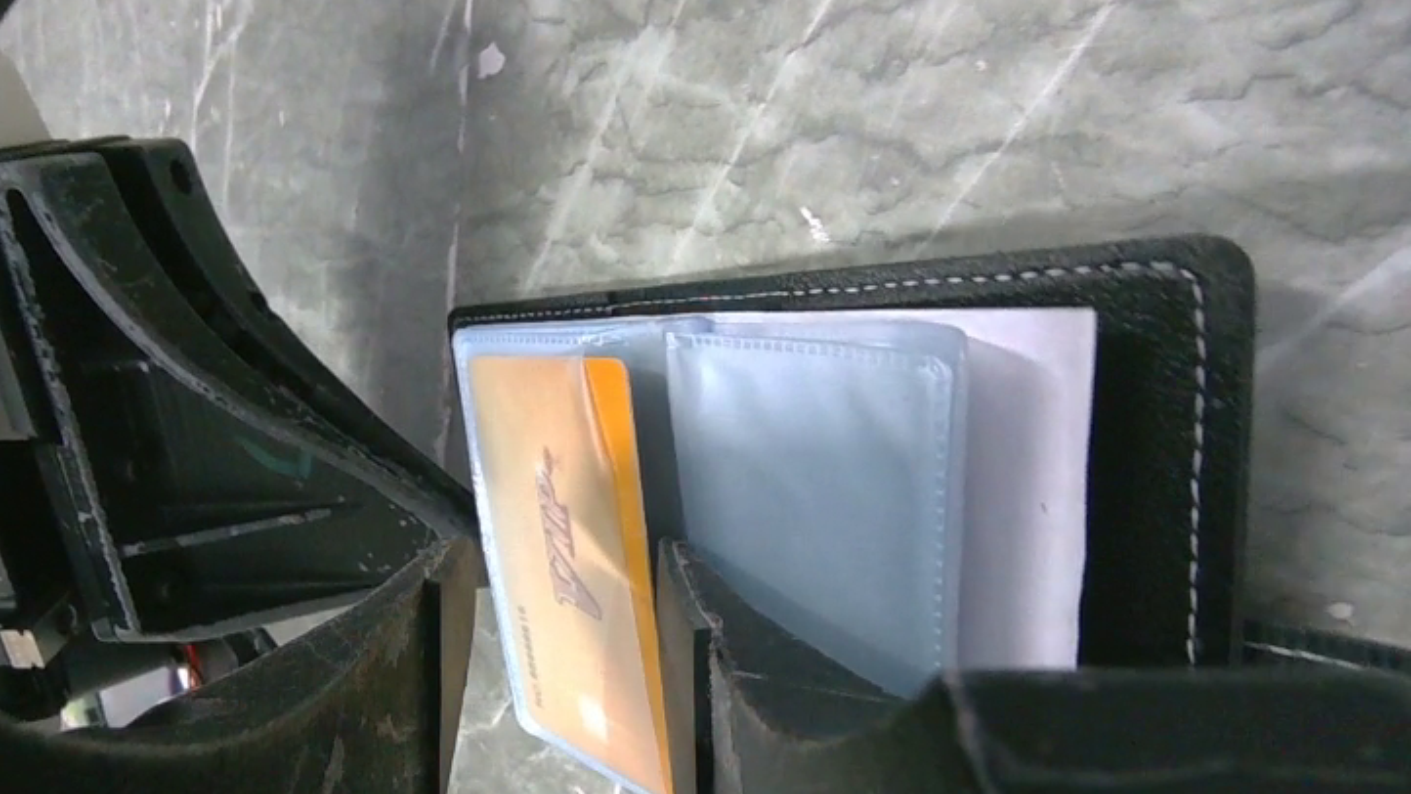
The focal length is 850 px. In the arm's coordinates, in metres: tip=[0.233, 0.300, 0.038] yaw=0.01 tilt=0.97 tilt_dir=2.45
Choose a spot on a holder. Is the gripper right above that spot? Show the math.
Holder: pixel (1161, 478)
Going straight down, the gripper lands at: (610, 543)
Offset right in the picture ≈ 0.081 m
Offset up in the picture ≈ 0.031 m
Picture right, in the arm's axes = (cos(yaw), sin(yaw)) = (cos(0.01), sin(0.01)) = (1.000, 0.010)
Picture up, in the arm's axes = (-sin(yaw), cos(yaw)) = (-0.010, 1.000)
Move = offset right × picture right + offset up × picture up = 0.081 × (1.000, 0.010) + 0.031 × (-0.010, 1.000) = (0.081, 0.032) m
New position = tip + move = (0.233, 0.300) + (0.081, 0.032) = (0.314, 0.332) m
Length of the move = √(0.081² + 0.032²) = 0.087 m
Lined up (within 0.02 m)? 0.087 ≥ 0.02, so no
